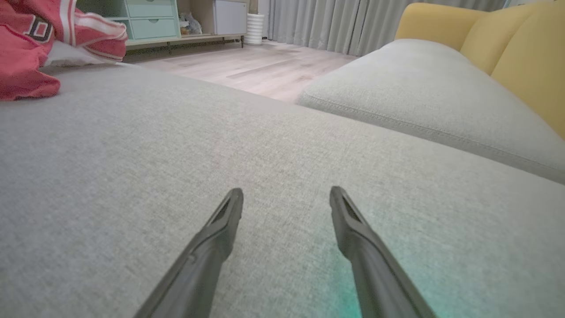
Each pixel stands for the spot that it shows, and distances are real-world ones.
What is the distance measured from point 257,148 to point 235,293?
0.353 feet

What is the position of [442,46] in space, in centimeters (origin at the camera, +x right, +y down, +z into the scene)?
(123.6, -100.9, 163.5)

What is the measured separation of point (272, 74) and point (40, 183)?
191.3 cm

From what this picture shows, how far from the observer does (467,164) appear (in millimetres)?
196

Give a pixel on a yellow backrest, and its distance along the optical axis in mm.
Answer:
(507, 49), 941 mm

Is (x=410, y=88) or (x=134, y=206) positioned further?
(x=410, y=88)

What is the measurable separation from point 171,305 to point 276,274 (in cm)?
4.6

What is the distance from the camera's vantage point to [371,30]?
283.5 cm

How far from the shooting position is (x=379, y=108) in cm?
41.6

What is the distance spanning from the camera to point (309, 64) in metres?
2.283

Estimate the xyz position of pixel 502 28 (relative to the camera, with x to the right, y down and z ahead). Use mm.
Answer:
(1147, -775, 1054)

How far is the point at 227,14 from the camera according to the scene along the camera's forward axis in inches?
90.39

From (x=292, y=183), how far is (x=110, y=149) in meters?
0.132

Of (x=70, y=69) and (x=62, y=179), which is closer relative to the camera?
(x=62, y=179)

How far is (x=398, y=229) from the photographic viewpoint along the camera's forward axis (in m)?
0.117

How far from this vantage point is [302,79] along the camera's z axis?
1.786 meters

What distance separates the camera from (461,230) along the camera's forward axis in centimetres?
12.2

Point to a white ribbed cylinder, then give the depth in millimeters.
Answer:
(254, 28), 2782 millimeters

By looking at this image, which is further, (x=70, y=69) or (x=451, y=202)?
(x=70, y=69)
